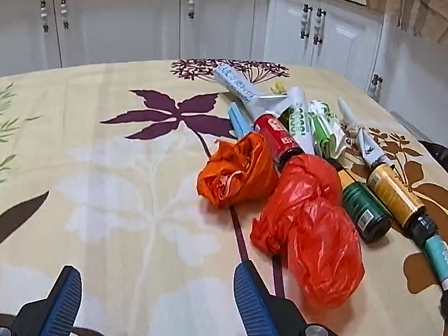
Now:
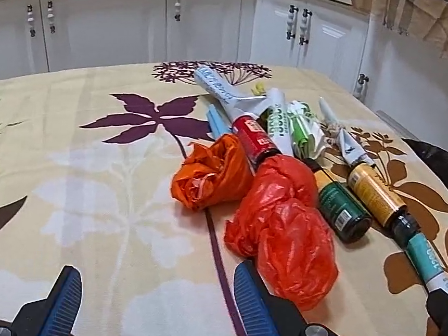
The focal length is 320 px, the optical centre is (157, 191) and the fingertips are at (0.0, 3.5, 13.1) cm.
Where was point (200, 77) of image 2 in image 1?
[220, 75]
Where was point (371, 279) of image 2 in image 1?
[391, 279]
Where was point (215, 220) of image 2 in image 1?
[240, 218]
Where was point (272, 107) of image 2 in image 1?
[294, 106]
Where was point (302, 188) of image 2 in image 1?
[328, 187]
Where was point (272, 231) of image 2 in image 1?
[301, 230]
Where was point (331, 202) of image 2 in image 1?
[354, 201]
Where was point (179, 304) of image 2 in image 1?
[206, 301]
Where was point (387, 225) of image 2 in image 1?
[407, 226]
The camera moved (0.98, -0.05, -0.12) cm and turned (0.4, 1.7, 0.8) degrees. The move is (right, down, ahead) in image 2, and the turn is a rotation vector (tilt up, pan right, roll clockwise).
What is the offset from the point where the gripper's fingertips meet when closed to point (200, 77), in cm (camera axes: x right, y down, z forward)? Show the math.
In image 1: (220, 75)
Lens distortion: small
With the camera's turn undone = (220, 75) rotated by (-0.4, -1.7, -0.8) degrees = (208, 77)
Disparity in x = 208 - 200 = 8 px, too small to triangulate
Depth: about 31.8 cm
Right of the camera: about 4.5 cm
Down from the camera: about -11.9 cm
Offset = (right, down, depth) - fingertips = (4.5, -11.9, 31.8) - (0.0, 3.5, 13.1) = (4.5, -15.4, 18.7) cm
Between the fingers? no
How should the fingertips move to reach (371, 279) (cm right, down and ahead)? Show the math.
In image 1: (391, 279)
Lens distortion: too large to triangulate
Depth: about 15.2 cm
Right of the camera: about 12.7 cm
Down from the camera: about 5.2 cm
Offset = (right, down, depth) - fingertips = (12.7, 5.2, 15.2) - (0.0, 3.5, 13.1) = (12.7, 1.7, 2.1) cm
Between the fingers? no
